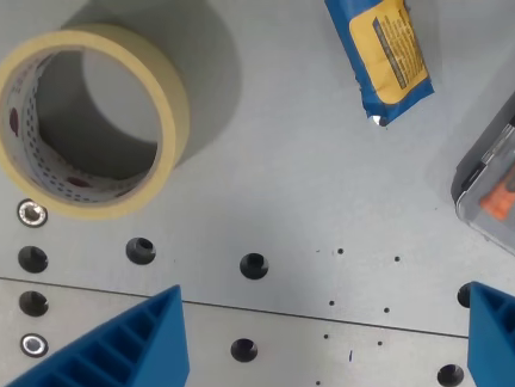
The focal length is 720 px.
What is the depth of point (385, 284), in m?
0.459
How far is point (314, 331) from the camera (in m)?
0.472
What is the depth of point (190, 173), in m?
0.428
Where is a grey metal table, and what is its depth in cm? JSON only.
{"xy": [328, 215], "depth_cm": 44.0}
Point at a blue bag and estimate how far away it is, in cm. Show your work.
Position in the image: (383, 57)
Edge pixels: (351, 63), (416, 39)
Size in pixels = √((416 − 351)² + (63 − 39)²) = 69 px
Physical size ≈ 3.5 cm
Distance = focal length × physical size / size in pixels = 720 × 3.5 / 69 = 36.5 cm
